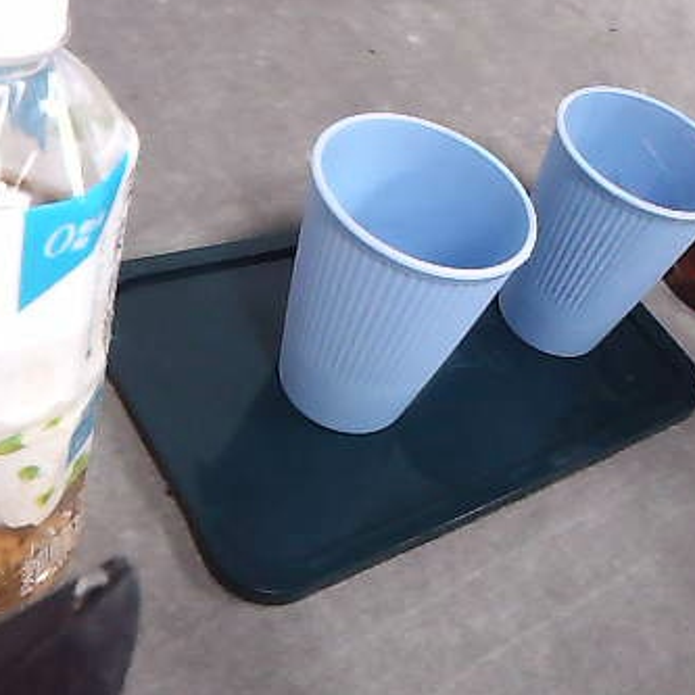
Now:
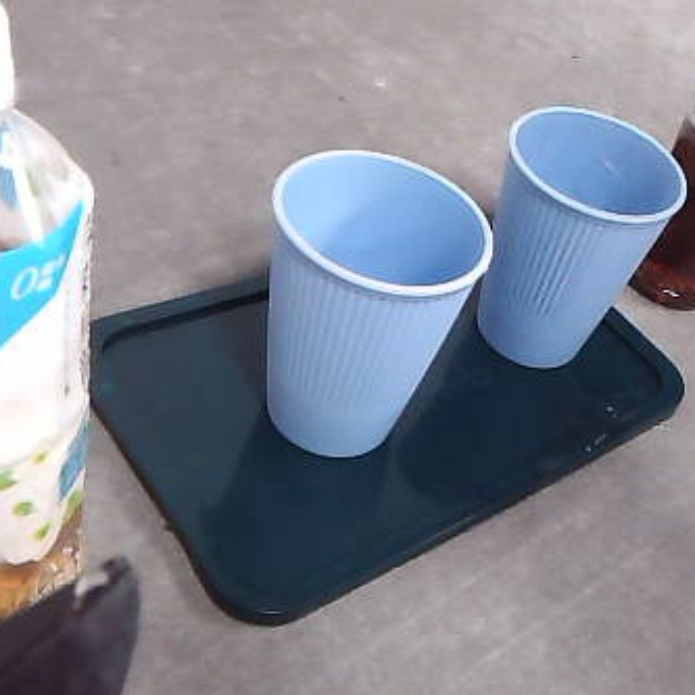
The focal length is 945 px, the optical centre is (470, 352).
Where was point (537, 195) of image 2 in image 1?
[582, 179]
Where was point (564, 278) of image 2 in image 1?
[598, 268]
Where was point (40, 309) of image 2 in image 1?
[73, 269]
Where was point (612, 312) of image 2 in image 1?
[639, 306]
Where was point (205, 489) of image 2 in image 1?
[210, 455]
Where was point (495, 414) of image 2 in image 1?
[511, 400]
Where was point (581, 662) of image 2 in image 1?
[582, 668]
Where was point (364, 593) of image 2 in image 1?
[366, 579]
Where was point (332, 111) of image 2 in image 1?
[362, 64]
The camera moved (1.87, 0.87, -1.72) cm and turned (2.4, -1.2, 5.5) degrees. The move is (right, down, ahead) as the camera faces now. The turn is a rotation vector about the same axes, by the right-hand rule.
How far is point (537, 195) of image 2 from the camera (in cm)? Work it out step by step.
Same point in image 1: (582, 179)
Lens distortion: small
Corrected for the turn = (582, 179) rotated by (-2.4, 1.2, -5.5) degrees = (586, 208)
Shift in x = 586 − 537 = 49 px
Pixels from centre = 586 − 470 = 116 px
Depth = (focal length × move right − pixels from centre × move ahead) ÷ shift = (945 × 1.87 − 116 × (-1.72)) ÷ 49 = (1767.15 − (-199.52)) ÷ 49 = 1966.67 ÷ 49 = 40.1 cm
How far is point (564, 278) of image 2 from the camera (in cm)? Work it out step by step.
Same point in image 1: (598, 268)
Lens distortion: small
Corrected for the turn = (598, 268) rotated by (-2.4, 1.2, -5.5) degrees = (611, 295)
Shift in x = 611 − 564 = 47 px
Pixels from centre = 611 − 470 = 141 px
Depth = (focal length × move right − pixels from centre × move ahead) ÷ shift = (945 × 1.87 − 141 × (-1.72)) ÷ 47 = (1767.15 − (-242.52)) ÷ 47 = 2009.67 ÷ 47 = 42.8 cm
